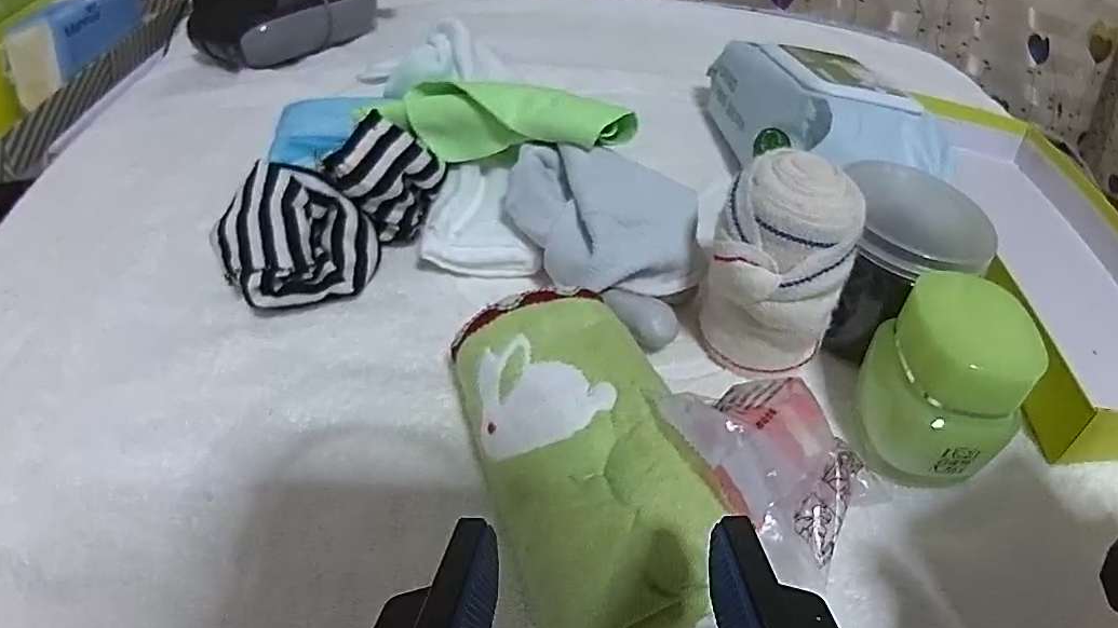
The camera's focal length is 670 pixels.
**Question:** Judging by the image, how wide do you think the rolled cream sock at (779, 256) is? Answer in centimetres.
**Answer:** 4.5 centimetres

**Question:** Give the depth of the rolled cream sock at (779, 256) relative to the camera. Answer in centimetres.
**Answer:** 19.7 centimetres

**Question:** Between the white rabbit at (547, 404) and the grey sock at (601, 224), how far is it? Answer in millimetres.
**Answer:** 72 millimetres

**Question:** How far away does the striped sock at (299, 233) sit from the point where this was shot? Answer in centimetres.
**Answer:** 22.1 centimetres

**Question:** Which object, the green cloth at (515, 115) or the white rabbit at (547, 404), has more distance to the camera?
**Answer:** the green cloth

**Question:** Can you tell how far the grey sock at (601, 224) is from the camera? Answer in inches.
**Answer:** 8.8 inches

